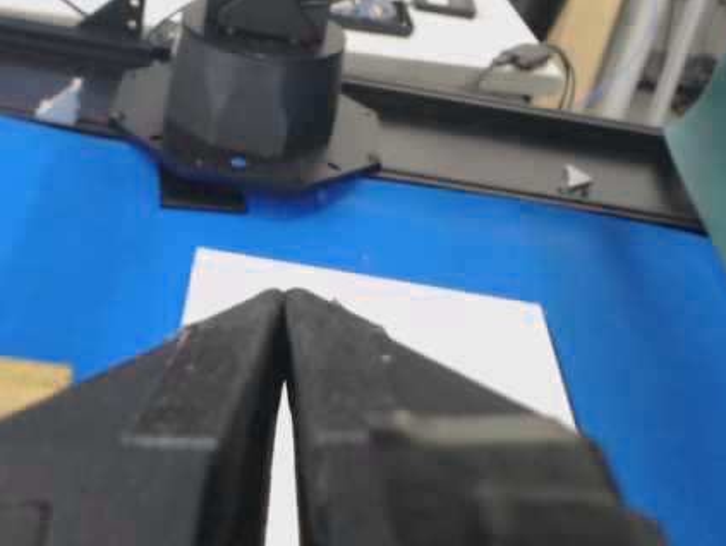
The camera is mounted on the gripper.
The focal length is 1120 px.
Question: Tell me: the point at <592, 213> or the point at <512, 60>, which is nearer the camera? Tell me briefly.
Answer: The point at <592, 213>, I think.

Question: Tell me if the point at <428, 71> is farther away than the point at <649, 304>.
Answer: yes

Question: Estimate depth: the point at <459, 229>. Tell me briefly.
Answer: About 31.5 inches from the camera.

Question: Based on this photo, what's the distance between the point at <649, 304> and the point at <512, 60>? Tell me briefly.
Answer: Estimated: 17.5 inches.

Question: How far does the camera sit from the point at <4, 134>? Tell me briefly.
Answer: Depth: 30.8 inches.

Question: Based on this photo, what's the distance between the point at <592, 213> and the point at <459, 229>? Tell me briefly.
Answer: It's about 4.9 inches.

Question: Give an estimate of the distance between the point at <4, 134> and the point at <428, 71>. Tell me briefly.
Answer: I'd say 19.0 inches.

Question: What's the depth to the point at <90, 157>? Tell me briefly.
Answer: The point at <90, 157> sits about 30.6 inches away.

